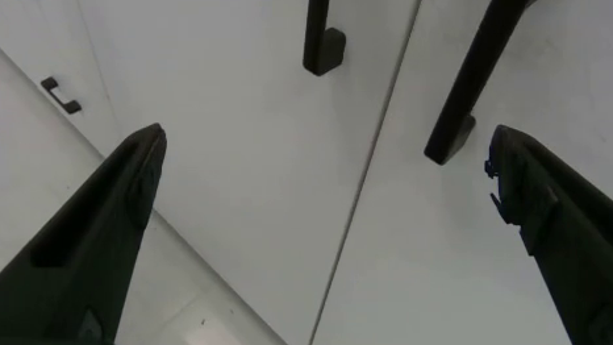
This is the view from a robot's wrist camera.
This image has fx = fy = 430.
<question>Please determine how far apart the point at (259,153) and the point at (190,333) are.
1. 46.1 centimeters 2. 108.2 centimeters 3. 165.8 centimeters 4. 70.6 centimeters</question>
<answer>1. 46.1 centimeters</answer>
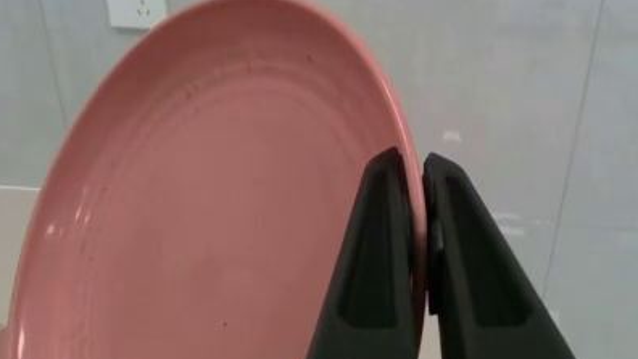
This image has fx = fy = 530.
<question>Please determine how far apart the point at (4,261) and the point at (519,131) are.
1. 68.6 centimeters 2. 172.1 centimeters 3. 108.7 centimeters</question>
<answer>1. 68.6 centimeters</answer>
